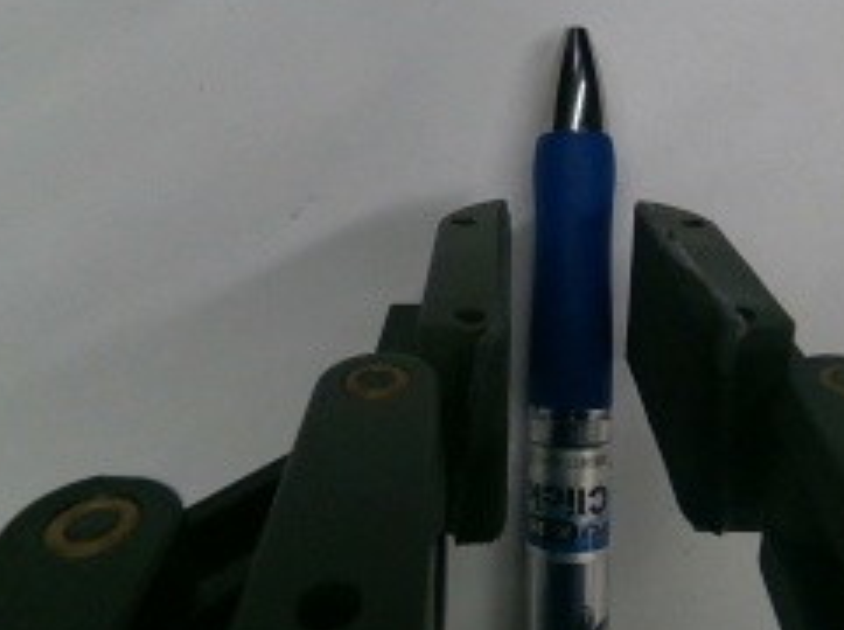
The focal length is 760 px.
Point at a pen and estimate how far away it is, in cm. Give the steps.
Location: (565, 530)
Endpoints: (529, 353), (609, 353)
Apparent size = 609 - 529 = 80 px
True size ≈ 1.0 cm
Depth = focal length × true size / apparent size = 760 × 1.0 / 80 = 9.5 cm
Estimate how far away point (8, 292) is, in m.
0.102
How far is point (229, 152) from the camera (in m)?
0.108
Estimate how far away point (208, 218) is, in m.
0.107
